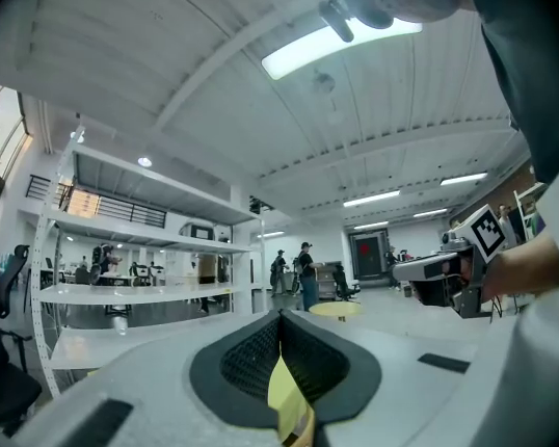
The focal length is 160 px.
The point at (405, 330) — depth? 1.831 metres.
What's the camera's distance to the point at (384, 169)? 2.756 metres.
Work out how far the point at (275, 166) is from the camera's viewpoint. 2.699 metres.
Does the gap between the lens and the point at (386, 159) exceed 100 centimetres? Yes.
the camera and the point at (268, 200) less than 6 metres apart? Yes.
